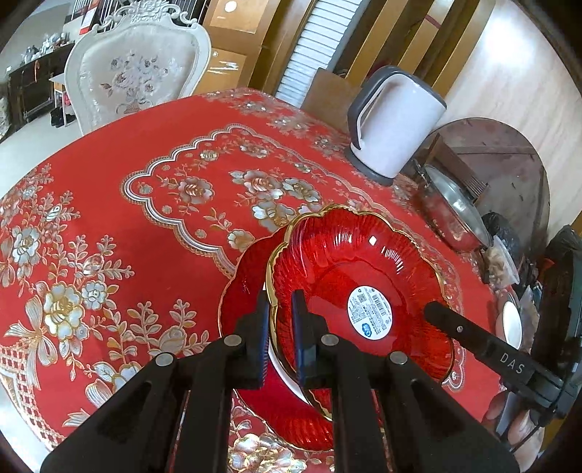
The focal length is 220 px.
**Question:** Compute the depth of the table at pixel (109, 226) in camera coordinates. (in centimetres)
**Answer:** Around 18.2 centimetres.

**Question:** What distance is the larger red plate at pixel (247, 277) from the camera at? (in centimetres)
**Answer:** Somewhere near 14.9 centimetres.

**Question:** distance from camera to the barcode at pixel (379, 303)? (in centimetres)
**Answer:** It's about 16.0 centimetres away.

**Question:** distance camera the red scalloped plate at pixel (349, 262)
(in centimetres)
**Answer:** Maybe 17.2 centimetres.

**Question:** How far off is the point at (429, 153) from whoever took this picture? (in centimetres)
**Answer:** About 77.3 centimetres.

